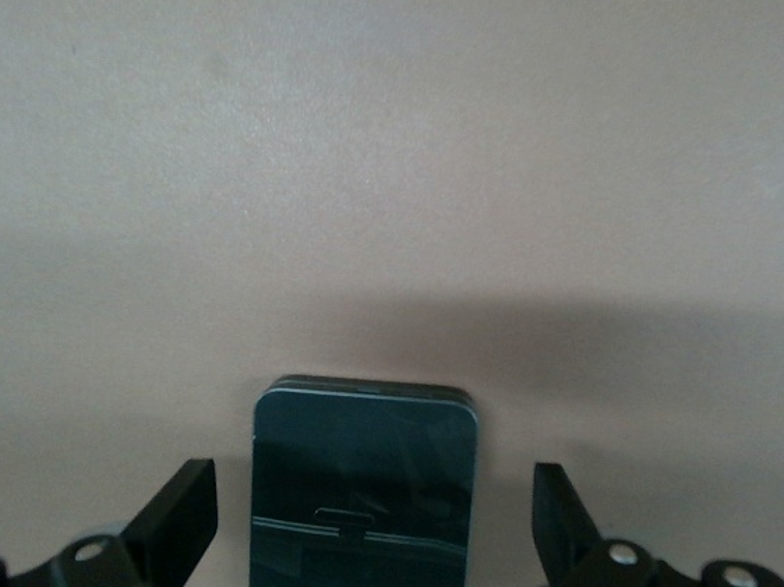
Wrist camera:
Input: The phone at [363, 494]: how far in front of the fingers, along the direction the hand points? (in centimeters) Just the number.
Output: 0.6
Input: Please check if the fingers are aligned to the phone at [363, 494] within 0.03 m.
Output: yes
